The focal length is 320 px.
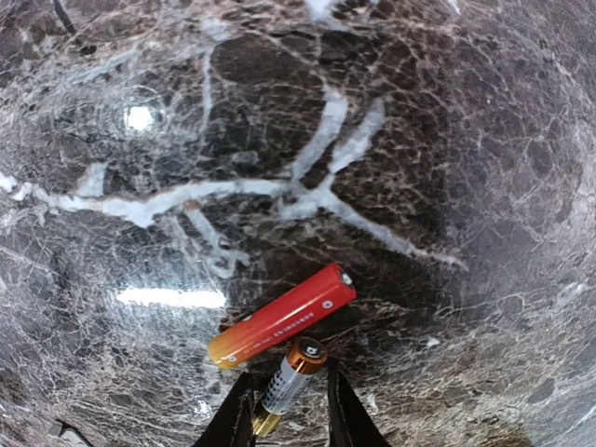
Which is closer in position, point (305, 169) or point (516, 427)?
point (305, 169)

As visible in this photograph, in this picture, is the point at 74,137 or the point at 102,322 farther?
the point at 102,322

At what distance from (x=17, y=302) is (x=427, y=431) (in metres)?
0.176

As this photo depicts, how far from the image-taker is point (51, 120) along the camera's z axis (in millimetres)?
69

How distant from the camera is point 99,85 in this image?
0.066 m

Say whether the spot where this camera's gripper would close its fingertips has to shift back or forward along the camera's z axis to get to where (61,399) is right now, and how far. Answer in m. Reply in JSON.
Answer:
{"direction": "forward", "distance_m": 0.021}

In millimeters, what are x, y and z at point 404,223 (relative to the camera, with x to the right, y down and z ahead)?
(28, 0, 75)

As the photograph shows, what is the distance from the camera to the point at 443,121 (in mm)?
66

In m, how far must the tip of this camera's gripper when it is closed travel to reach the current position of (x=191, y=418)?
0.048

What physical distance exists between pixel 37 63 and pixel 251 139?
2.74 inches

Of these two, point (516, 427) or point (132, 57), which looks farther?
point (516, 427)

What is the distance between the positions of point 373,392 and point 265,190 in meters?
0.076

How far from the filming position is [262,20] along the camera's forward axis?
6.0 centimetres

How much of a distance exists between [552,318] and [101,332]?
0.524 ft

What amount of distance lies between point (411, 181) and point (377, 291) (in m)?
0.030

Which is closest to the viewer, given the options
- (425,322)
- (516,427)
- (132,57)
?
(132,57)

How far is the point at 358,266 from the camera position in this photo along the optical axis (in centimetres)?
7.9

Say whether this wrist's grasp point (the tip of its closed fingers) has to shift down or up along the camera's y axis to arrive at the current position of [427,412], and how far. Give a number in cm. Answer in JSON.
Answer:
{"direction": "down", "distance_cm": 2.0}

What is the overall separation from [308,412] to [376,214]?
0.075m

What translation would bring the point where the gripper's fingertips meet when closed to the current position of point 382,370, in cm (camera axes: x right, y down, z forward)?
(2.9, -0.5, -0.2)

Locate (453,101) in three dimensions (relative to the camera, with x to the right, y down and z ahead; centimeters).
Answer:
(3.8, -2.8, 6.4)

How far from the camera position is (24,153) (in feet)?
0.239

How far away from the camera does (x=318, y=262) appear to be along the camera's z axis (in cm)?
7.9

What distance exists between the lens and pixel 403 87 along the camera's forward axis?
0.064m

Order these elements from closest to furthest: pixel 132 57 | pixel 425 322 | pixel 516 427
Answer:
pixel 132 57
pixel 425 322
pixel 516 427

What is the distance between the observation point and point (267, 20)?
60 millimetres

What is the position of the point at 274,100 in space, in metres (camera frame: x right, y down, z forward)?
(-0.003, -0.027, 0.067)
